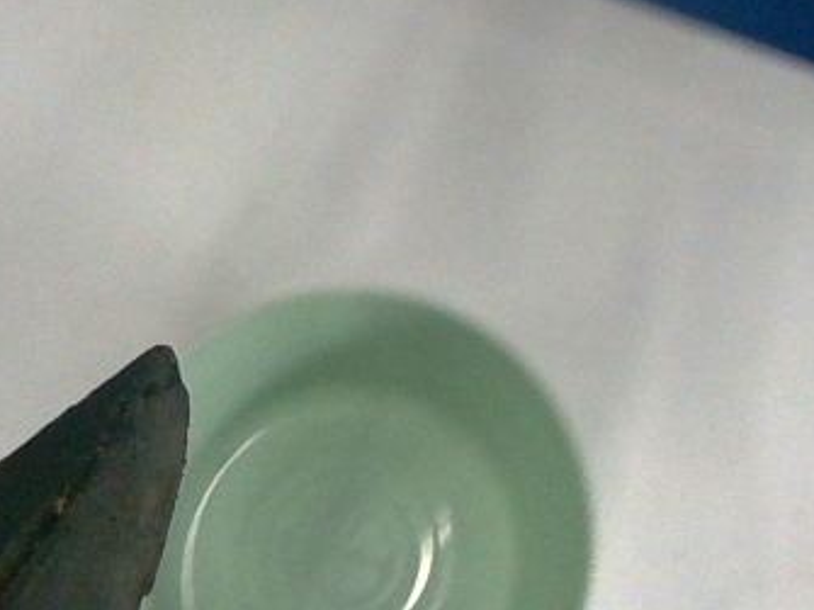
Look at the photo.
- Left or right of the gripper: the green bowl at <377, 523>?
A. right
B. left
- B
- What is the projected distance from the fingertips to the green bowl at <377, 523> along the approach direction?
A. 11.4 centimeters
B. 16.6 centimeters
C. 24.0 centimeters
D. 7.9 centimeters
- A
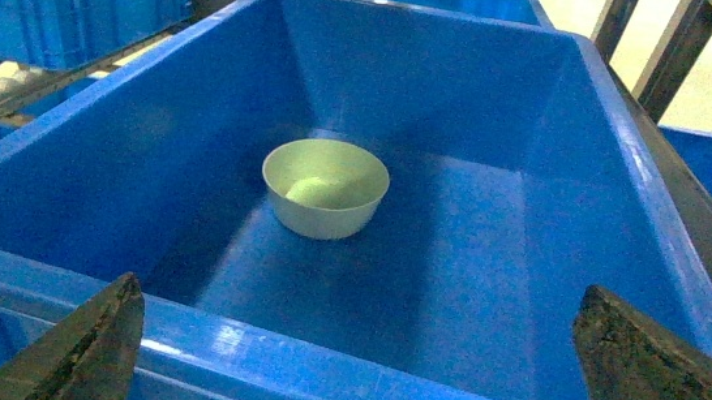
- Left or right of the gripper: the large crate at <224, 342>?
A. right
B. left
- B
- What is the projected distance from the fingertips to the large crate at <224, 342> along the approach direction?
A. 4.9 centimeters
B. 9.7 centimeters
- A
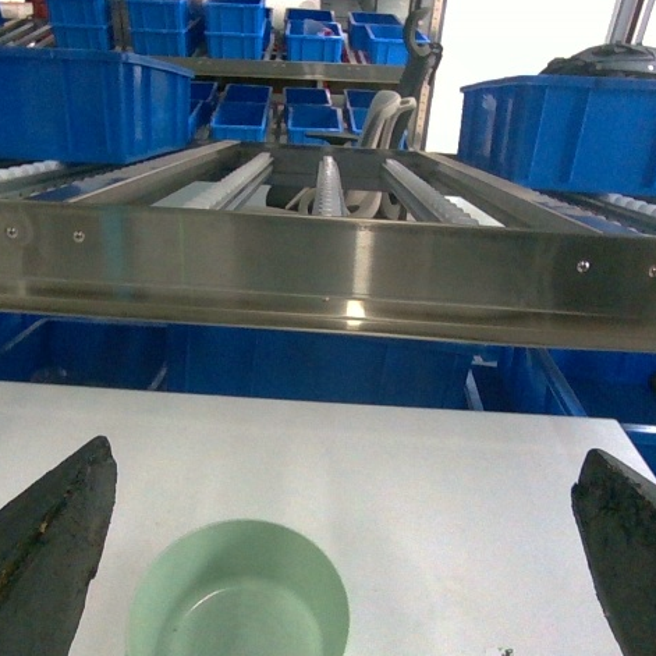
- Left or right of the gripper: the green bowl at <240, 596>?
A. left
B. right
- A
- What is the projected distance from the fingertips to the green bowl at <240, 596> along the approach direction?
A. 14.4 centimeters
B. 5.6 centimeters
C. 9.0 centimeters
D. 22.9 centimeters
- A
